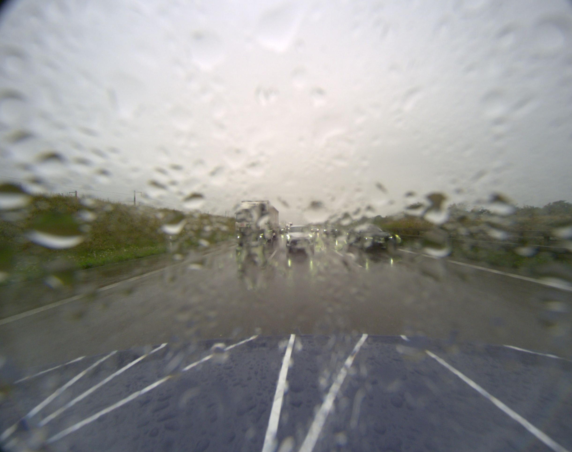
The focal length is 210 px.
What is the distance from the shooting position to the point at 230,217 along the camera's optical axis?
58856mm

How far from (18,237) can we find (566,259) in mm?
21290

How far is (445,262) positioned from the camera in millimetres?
8263

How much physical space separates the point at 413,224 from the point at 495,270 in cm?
720

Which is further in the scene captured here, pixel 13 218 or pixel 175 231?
pixel 175 231

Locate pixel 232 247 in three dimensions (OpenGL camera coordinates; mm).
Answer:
(-4350, -1756, -17759)

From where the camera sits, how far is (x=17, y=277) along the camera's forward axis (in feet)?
25.3

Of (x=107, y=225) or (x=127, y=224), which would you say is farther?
(x=127, y=224)

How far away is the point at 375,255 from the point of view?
12467mm

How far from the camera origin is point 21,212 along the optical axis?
42.3ft

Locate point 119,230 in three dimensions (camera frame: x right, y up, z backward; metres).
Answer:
(-12.94, -0.35, -17.18)

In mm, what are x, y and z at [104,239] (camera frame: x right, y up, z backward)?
(-12390, -946, -15123)

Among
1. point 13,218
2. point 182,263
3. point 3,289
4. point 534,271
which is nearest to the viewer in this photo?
point 534,271

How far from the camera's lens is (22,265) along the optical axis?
32.0 feet

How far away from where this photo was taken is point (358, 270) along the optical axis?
757cm

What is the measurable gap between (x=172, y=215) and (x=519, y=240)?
31.3 metres

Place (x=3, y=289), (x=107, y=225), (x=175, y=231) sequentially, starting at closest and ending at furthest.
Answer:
(x=3, y=289) → (x=107, y=225) → (x=175, y=231)

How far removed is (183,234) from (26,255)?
44.0 ft

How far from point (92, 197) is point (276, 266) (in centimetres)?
1934

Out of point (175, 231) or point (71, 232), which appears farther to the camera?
point (175, 231)

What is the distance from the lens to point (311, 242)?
14440 mm

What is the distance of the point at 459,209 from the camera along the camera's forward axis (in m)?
71.5

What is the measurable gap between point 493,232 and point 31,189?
27.9m
